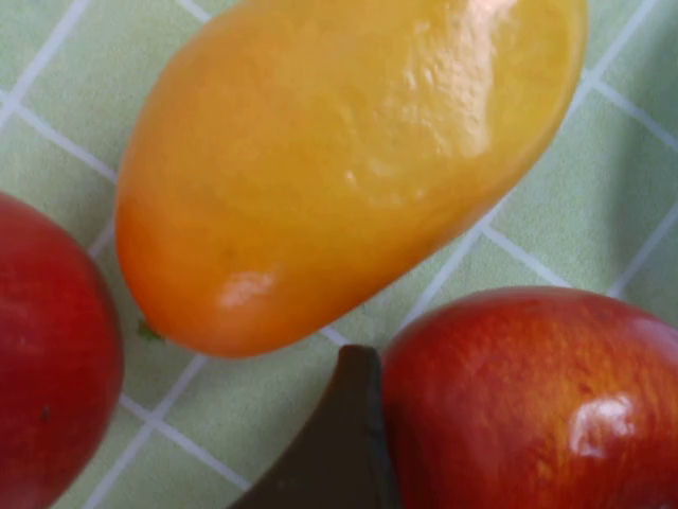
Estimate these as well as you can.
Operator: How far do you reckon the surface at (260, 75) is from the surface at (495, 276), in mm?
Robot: 90 mm
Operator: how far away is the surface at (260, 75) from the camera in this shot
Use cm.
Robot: 11.6 cm
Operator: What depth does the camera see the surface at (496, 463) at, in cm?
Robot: 9.1 cm
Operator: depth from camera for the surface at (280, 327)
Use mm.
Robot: 125 mm
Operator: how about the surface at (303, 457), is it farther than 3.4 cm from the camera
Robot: yes
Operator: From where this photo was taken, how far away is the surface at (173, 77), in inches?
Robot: 5.1 in
